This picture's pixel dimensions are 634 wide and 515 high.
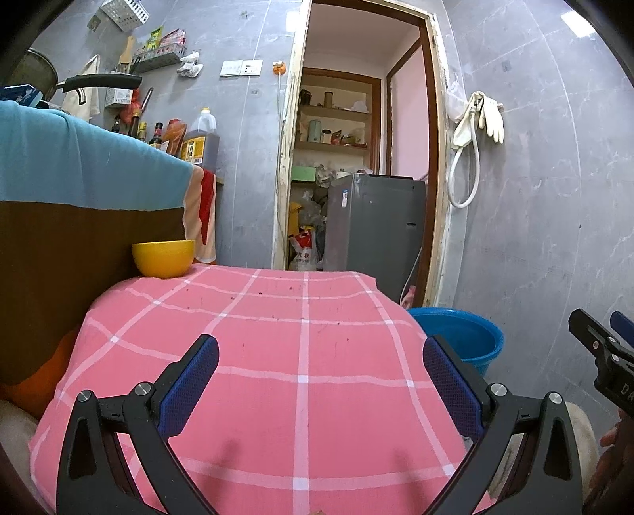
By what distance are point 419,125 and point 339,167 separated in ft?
2.99

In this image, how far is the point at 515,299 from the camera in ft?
2.19

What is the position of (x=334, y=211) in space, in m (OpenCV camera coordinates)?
(0.102, -0.362, 1.557)

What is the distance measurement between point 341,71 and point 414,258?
193.0 cm

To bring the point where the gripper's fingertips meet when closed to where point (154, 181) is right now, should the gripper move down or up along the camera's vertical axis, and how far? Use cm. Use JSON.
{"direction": "up", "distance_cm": 19.7}

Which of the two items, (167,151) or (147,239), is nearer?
(147,239)

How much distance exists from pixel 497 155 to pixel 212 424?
1148 millimetres

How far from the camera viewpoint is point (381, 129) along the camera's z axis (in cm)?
195.2

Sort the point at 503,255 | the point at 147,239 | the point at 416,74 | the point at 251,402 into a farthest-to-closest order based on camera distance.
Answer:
the point at 416,74
the point at 503,255
the point at 147,239
the point at 251,402

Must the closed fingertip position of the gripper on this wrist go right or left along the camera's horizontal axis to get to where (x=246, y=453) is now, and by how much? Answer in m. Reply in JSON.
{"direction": "left", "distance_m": 0.046}

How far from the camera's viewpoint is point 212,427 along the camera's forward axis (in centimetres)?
13.3

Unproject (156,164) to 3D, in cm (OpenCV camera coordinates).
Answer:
(-29.5, -18.6, 34.1)

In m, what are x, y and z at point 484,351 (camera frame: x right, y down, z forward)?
(0.375, 0.189, 0.432)

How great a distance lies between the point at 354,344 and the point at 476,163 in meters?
0.97

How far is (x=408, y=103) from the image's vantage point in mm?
1486

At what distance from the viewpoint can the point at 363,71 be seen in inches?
71.15

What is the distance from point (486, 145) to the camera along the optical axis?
77.1cm

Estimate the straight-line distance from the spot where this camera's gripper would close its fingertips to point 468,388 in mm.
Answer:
84

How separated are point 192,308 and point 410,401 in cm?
28.6

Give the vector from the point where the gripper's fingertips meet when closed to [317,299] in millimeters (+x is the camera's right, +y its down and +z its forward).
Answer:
(-1, 17, 256)

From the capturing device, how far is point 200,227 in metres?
0.64

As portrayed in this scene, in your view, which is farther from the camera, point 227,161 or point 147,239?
point 227,161

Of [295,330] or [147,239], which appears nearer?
[295,330]

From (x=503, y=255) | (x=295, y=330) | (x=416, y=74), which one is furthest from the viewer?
(x=416, y=74)

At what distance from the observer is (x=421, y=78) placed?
1.23 meters

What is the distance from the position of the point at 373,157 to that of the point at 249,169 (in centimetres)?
156.4

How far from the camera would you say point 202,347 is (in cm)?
9.5
